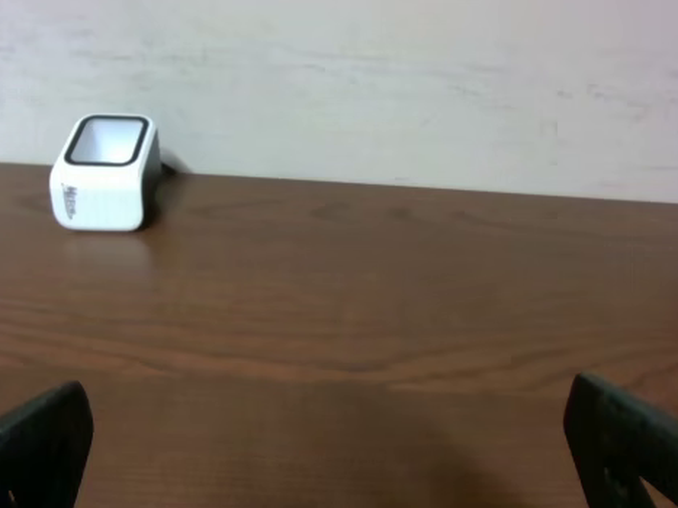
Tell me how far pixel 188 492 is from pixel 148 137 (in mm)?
360

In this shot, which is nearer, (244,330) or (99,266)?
(244,330)

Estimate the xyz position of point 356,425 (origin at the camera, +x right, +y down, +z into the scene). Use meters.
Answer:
(0.010, 0.106, 0.291)

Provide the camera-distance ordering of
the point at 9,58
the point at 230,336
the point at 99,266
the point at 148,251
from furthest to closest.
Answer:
the point at 9,58
the point at 148,251
the point at 99,266
the point at 230,336

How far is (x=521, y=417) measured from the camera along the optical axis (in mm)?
307

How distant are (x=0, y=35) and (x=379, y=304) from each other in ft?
1.688

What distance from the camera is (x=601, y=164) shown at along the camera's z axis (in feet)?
1.997

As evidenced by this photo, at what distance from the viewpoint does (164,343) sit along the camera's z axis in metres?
0.337

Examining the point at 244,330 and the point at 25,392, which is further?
the point at 244,330

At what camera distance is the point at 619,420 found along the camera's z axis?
0.272ft

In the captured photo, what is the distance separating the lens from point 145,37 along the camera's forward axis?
514 millimetres

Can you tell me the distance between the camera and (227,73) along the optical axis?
1.761 feet

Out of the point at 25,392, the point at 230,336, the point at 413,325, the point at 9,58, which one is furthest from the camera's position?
the point at 9,58

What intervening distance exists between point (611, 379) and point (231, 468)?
0.269 metres

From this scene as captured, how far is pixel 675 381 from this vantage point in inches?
13.60

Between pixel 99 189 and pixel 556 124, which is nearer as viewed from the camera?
pixel 99 189

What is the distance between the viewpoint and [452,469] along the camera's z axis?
0.271 meters

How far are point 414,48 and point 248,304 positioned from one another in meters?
0.348

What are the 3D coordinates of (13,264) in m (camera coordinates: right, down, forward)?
(-0.288, 0.010, 0.403)

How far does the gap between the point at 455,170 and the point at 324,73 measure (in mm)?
205

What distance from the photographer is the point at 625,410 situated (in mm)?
82

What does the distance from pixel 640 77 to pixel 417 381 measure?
1.567 feet

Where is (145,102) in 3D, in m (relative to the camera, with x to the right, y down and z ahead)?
(-0.230, -0.181, 0.550)
